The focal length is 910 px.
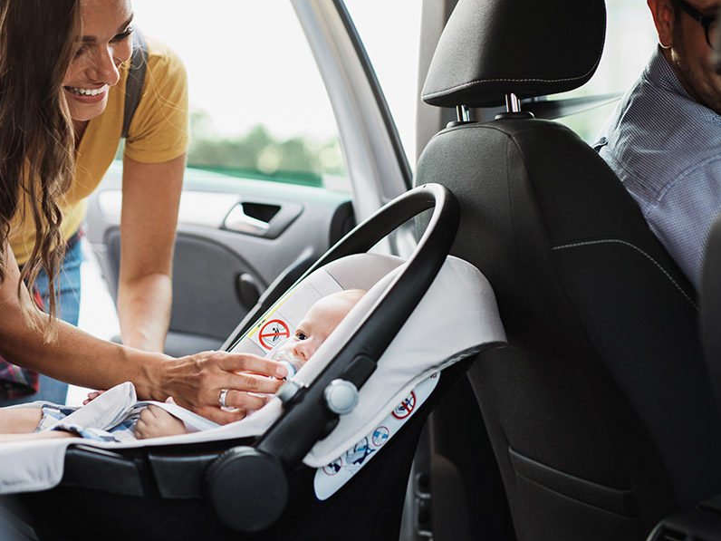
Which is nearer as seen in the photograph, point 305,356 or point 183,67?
point 305,356

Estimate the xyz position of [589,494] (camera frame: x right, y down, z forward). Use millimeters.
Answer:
(357, 349, 1441)

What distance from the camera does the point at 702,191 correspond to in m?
1.38

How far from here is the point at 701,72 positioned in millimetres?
1511

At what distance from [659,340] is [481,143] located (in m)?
0.40

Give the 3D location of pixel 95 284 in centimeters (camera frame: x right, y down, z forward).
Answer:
(-94, 5, 320)

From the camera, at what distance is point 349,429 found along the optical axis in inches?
48.2

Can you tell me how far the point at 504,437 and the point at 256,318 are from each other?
1.69 feet

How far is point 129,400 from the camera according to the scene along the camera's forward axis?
1.39 m

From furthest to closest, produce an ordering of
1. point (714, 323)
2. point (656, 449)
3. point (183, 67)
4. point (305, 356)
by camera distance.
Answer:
point (183, 67)
point (305, 356)
point (656, 449)
point (714, 323)

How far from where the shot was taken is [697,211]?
53.9 inches

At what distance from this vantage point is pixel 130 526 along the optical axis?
1.16 metres

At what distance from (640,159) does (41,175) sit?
966 millimetres

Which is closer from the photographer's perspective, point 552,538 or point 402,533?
point 552,538

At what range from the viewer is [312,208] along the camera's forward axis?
275 cm

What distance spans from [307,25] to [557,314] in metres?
1.46

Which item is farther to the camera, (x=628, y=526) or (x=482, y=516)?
(x=482, y=516)

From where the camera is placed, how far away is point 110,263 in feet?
9.67

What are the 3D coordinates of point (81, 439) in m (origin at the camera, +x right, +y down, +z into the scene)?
(-0.35, 0.21, 1.12)

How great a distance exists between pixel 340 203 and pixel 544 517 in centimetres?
135

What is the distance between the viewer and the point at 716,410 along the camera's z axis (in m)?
1.35

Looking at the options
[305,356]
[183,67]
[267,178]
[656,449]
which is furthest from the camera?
[267,178]

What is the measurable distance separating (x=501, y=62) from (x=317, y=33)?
1217mm
